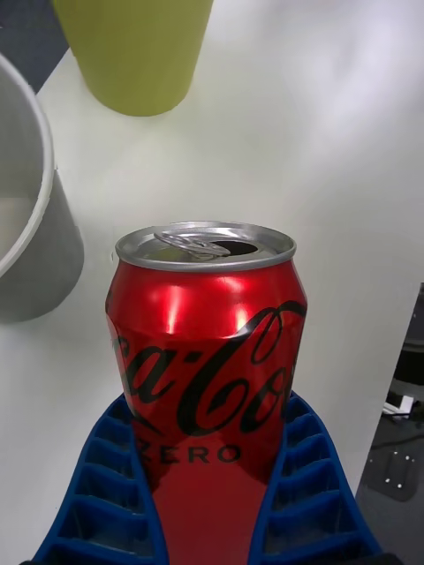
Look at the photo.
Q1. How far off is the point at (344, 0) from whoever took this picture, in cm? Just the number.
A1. 59.3

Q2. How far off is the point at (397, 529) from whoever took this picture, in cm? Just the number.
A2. 134.4

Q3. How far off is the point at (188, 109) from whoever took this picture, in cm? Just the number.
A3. 50.6

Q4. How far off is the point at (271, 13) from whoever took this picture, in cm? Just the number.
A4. 56.3

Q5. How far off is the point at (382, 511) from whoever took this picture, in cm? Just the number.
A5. 135.3

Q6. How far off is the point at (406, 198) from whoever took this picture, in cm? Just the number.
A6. 53.5

